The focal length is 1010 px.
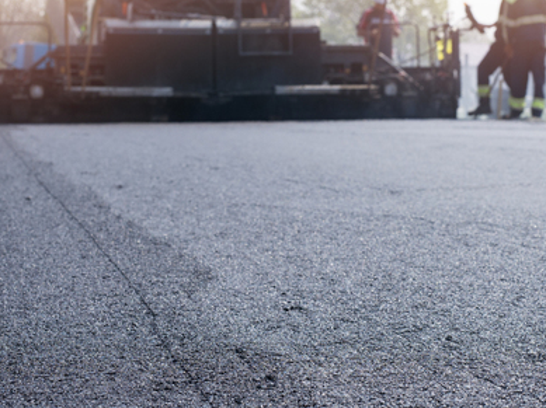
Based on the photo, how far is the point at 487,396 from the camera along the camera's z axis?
75.4 inches

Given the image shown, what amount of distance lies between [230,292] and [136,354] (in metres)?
0.62

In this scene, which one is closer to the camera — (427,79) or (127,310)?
(127,310)

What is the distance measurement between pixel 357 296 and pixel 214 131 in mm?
7703

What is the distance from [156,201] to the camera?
4.77 metres

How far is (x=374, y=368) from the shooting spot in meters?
2.13

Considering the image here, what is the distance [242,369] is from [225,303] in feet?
2.03

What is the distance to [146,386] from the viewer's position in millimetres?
2069

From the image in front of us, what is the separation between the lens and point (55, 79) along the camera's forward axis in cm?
1359

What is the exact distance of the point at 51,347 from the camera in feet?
7.90

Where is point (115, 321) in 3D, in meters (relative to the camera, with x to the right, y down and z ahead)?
(-0.39, 0.30, 2.62)

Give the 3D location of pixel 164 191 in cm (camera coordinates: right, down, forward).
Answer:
(-53, -6, 512)

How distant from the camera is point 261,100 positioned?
13630 millimetres

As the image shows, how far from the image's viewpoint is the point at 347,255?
3364mm

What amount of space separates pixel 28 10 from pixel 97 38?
49.8 metres

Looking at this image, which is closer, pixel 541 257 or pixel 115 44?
pixel 541 257

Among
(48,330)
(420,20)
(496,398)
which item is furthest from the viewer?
(420,20)

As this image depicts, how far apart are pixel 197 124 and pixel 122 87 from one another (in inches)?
52.6

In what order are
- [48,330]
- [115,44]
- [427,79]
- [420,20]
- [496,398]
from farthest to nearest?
[420,20]
[427,79]
[115,44]
[48,330]
[496,398]

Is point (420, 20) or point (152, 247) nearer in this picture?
point (152, 247)

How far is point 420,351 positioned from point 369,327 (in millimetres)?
245

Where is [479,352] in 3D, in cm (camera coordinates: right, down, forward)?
(46, 33, 222)

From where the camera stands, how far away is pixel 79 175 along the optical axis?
5.89 metres
